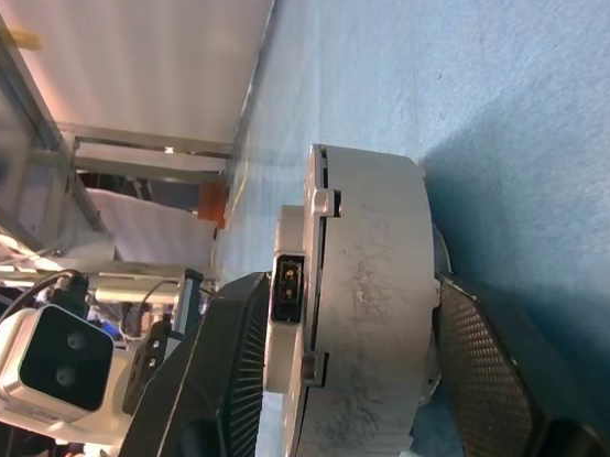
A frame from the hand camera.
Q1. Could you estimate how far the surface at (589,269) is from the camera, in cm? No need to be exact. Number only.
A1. 8

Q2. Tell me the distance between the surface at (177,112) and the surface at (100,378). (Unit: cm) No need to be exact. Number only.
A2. 74

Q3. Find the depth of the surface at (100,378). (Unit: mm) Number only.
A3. 221

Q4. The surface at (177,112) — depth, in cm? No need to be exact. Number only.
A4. 88

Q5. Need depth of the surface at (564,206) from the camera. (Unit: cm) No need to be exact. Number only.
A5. 9

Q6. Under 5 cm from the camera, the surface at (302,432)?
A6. no

